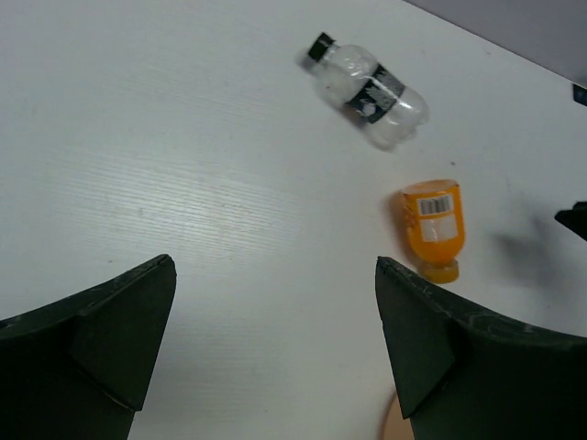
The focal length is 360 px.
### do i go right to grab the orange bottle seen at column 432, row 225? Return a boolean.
True

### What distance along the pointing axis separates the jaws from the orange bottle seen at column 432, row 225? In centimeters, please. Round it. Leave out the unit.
18

